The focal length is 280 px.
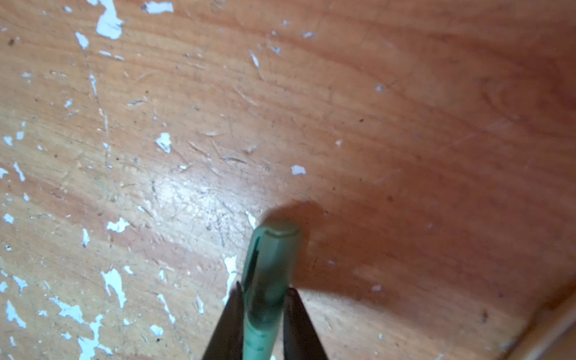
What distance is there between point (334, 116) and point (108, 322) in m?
0.141

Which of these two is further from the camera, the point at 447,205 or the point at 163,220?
the point at 163,220

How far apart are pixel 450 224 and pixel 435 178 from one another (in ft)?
0.048

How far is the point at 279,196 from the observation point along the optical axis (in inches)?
3.86

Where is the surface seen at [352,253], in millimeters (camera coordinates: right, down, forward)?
(21, 23, 100)

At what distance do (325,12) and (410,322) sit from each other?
0.327ft

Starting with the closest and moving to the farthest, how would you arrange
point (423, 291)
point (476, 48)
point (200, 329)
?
point (476, 48) < point (423, 291) < point (200, 329)

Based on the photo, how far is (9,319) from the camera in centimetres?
15.1

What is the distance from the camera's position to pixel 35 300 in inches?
5.59

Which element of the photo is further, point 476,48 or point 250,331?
point 250,331

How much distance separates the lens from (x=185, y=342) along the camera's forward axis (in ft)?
0.425

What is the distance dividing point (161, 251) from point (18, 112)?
0.083 m

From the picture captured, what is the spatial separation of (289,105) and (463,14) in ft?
0.167

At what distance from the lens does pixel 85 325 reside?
140 millimetres

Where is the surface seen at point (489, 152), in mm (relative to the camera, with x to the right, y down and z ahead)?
(56, -8, 83)

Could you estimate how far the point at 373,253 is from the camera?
0.099 meters

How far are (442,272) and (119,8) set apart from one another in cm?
13.5

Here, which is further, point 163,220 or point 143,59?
point 163,220

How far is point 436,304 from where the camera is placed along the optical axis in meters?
0.101

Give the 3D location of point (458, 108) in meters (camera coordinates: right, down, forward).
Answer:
(0.047, -0.019, 0.080)

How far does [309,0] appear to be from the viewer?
0.249 feet

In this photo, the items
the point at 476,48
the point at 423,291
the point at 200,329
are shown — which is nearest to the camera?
the point at 476,48

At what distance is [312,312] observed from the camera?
11.1cm
